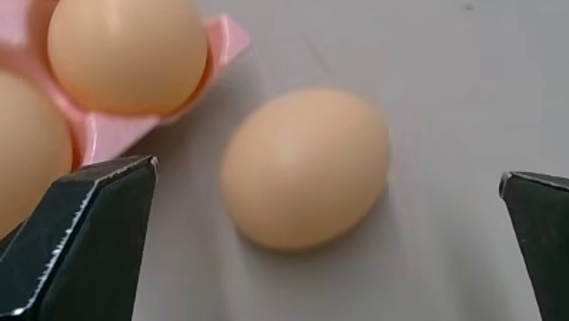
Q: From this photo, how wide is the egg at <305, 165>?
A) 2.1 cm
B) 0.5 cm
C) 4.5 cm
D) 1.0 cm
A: C
